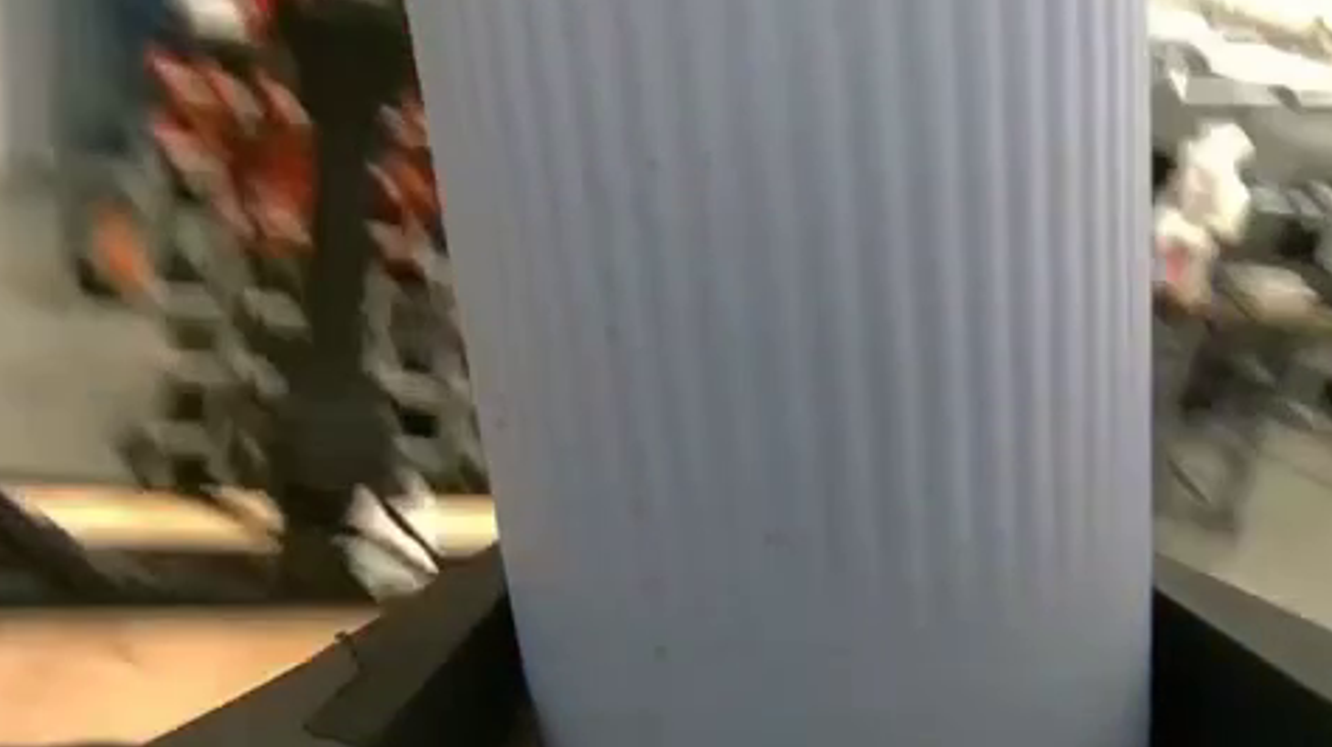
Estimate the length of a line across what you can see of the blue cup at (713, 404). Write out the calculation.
Physical size ~ 5.3 cm
Edges: (479, 404), (1147, 404)
Size in the image = 1147 - 479 = 668 px
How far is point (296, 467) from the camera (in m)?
0.608
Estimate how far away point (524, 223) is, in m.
0.065
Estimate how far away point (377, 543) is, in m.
0.656
